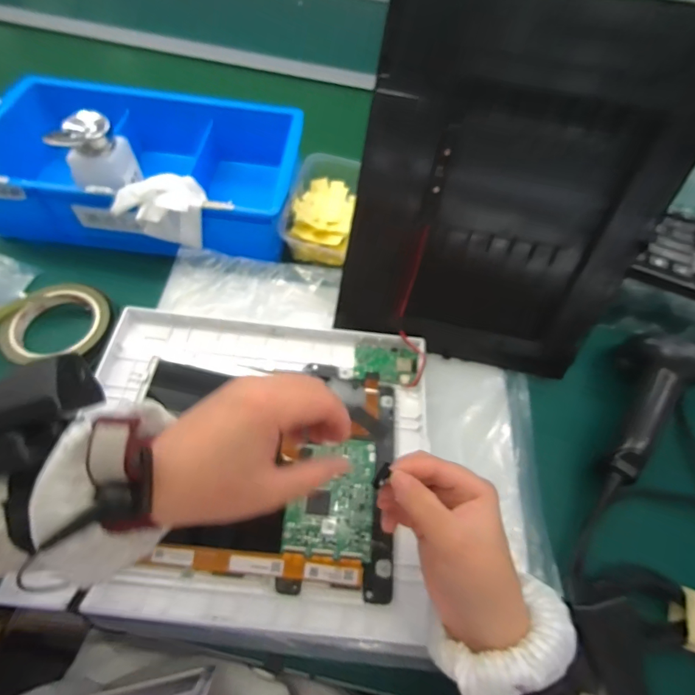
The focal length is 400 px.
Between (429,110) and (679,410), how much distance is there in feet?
1.246

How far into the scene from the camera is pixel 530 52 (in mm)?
270

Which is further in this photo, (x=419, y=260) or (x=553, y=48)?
(x=419, y=260)

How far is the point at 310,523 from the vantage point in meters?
0.317

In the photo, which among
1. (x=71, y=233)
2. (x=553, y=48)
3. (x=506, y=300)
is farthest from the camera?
(x=71, y=233)

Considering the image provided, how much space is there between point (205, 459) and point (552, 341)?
1.136ft

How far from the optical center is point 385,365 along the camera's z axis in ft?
1.317

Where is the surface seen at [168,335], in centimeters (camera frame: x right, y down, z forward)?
(-18.1, -1.3, 39.6)

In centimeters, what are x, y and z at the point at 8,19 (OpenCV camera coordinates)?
(-70.3, -68.1, 80.3)

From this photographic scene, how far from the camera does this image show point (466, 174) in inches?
12.54

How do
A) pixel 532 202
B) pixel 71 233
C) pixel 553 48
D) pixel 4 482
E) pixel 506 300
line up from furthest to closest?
pixel 71 233 > pixel 506 300 > pixel 532 202 > pixel 553 48 > pixel 4 482

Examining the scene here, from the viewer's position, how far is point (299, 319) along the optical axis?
0.425 metres

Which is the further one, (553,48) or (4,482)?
(553,48)

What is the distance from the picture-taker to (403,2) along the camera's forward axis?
0.836 feet

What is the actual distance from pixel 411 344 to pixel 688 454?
0.938ft

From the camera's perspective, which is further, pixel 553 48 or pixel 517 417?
pixel 517 417

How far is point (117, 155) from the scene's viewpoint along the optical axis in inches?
15.29

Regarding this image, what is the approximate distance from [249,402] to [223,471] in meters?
0.034

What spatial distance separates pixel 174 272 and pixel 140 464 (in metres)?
0.296

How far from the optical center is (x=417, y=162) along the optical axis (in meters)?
0.314

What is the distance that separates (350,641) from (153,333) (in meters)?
0.317

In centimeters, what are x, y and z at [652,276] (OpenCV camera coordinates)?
(32.2, -7.5, 43.1)

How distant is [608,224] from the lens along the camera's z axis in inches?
13.02
